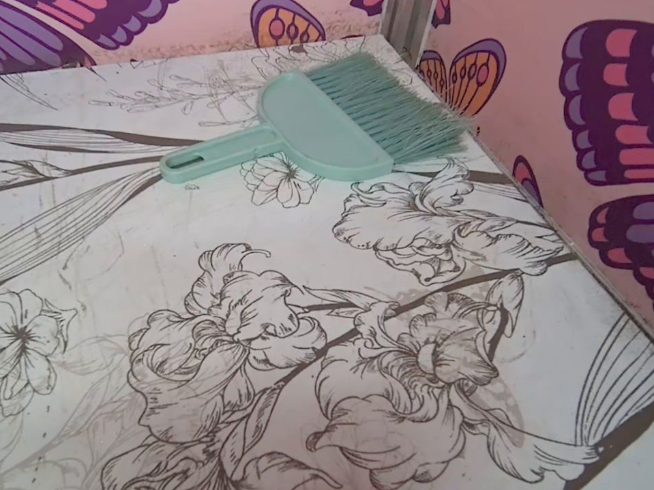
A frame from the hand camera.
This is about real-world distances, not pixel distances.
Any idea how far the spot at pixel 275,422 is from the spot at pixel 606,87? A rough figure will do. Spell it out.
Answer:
Two hundred seventy-four millimetres
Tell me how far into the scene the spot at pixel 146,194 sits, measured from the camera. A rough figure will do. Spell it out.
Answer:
Two hundred sixty-nine millimetres
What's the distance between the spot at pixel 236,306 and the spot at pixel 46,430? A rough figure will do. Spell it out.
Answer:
Ninety-seven millimetres
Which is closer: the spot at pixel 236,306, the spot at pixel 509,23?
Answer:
The spot at pixel 236,306
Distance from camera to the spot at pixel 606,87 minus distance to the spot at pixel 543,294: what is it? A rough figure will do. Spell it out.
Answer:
Fifty-four millimetres
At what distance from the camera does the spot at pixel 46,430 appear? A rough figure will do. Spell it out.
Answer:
One hundred seventy millimetres
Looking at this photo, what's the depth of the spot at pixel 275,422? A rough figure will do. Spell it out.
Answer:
One hundred eighty-eight millimetres
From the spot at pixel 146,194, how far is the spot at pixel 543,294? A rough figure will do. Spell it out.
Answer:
Two hundred twenty-seven millimetres
